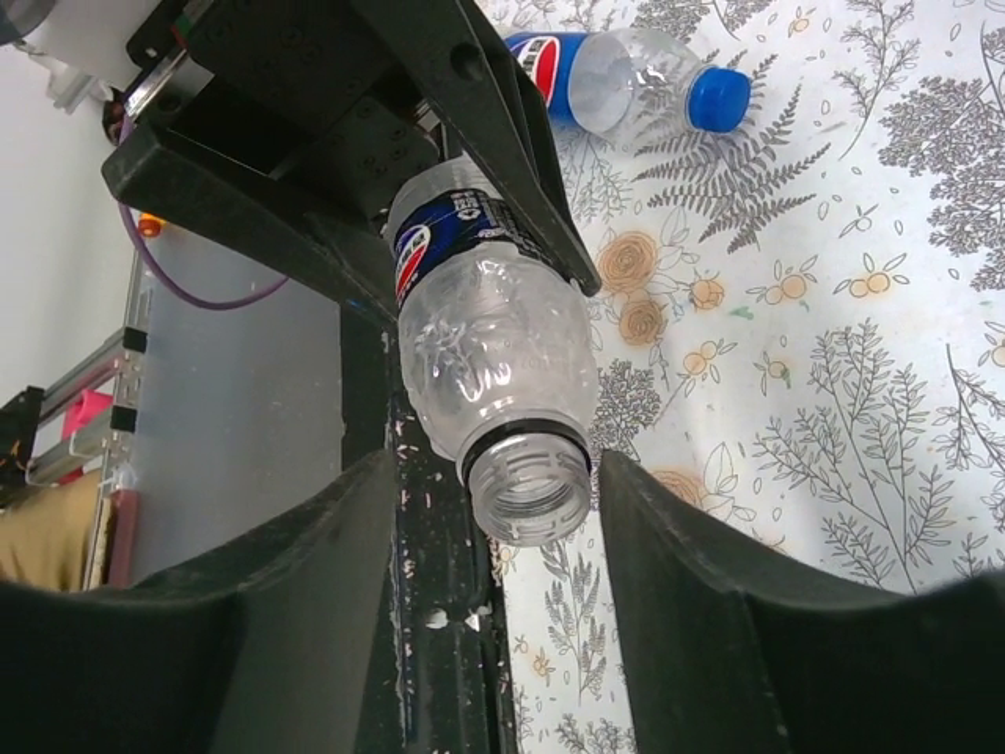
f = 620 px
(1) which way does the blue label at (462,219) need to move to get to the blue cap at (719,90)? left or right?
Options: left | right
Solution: right
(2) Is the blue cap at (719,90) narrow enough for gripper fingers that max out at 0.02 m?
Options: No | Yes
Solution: No
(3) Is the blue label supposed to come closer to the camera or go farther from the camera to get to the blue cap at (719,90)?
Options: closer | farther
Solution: farther
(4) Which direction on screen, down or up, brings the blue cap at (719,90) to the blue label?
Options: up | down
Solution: down
